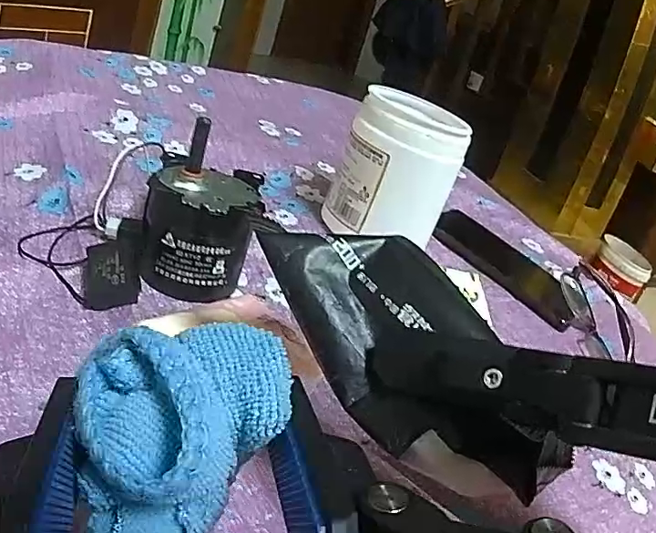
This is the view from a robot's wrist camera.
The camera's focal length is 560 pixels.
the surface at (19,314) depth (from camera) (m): 0.220
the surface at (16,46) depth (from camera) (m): 0.503
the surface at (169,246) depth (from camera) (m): 0.266
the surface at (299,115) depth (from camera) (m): 0.652
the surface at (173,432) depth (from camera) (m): 0.092
